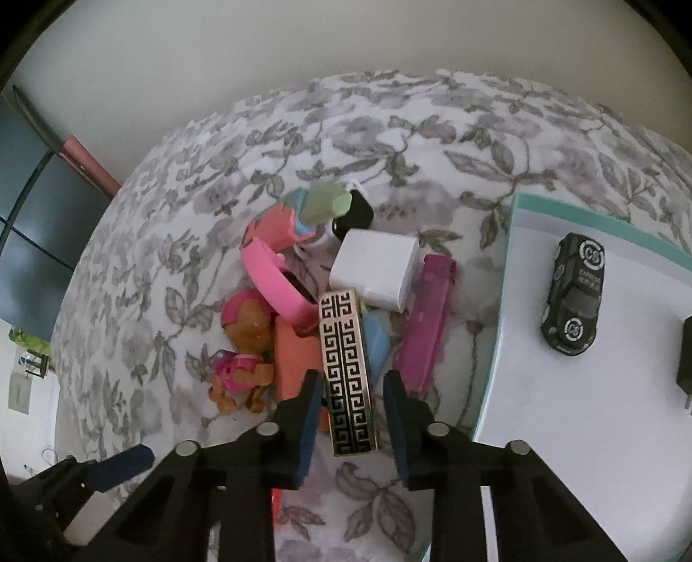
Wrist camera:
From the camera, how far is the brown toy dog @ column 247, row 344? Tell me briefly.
Looks like 15.1 cm.
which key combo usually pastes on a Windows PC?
Ctrl+V
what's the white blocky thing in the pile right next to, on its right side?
a magenta bar
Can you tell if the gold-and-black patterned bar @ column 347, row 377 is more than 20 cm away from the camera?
no
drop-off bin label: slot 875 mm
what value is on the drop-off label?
875 mm
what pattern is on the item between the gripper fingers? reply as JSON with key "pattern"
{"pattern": "Greek key"}
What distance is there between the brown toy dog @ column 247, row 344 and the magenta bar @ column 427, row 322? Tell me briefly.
About 10.4 cm apart.
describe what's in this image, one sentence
A black gripper is over a pile of small toys and objects on a floral cloth, with a white, teal-rimmed tray holding a toy car on the right.
